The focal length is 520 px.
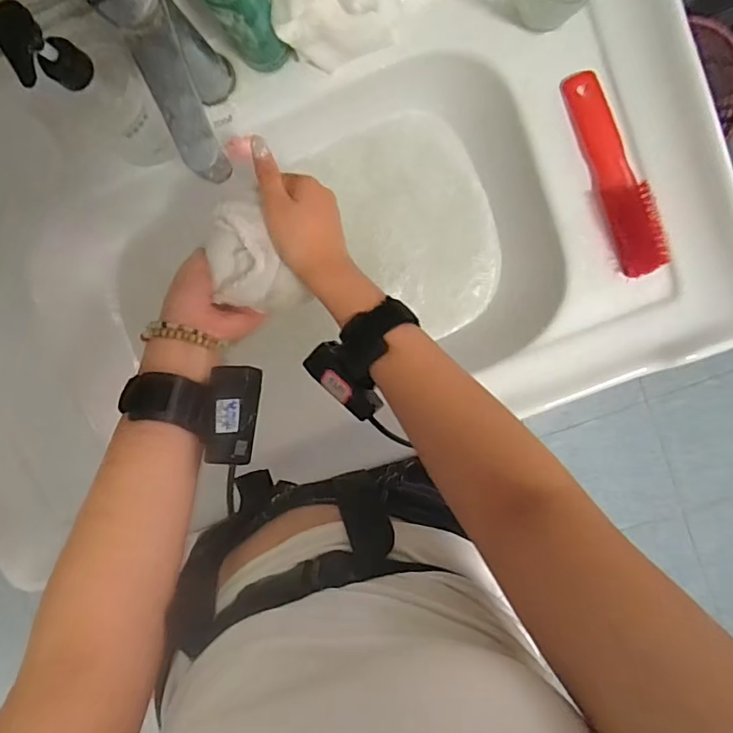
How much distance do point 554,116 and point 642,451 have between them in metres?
1.071

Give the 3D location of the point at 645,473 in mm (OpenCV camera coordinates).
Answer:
(709, 271, 1319)

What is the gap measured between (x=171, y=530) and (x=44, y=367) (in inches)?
13.34

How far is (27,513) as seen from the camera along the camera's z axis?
562 mm

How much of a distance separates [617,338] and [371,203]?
0.964 feet

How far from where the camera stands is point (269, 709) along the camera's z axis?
8.92 inches

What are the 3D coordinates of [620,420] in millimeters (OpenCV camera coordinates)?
(642, 137, 1313)

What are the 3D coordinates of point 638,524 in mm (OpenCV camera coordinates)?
(708, 412, 1355)

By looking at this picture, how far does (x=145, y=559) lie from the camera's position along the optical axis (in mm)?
330

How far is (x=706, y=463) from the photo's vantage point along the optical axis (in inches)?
49.54

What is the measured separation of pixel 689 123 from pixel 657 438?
101.7 cm

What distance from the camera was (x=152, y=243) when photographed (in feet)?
1.928

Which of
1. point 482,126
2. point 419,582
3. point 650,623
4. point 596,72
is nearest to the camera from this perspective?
point 650,623

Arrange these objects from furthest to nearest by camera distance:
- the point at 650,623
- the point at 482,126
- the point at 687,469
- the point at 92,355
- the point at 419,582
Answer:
the point at 687,469 → the point at 92,355 → the point at 482,126 → the point at 419,582 → the point at 650,623

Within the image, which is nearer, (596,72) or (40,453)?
(596,72)

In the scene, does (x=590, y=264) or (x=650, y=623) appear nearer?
(x=650, y=623)

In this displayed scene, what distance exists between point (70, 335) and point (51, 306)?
3.7 cm

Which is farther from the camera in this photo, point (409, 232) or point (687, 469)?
point (687, 469)

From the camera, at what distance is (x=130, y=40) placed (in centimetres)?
36.9

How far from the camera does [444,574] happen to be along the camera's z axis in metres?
0.342

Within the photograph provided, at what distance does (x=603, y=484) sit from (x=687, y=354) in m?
0.971

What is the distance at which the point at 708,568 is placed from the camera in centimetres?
130.8

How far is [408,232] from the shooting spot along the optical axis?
0.583 metres
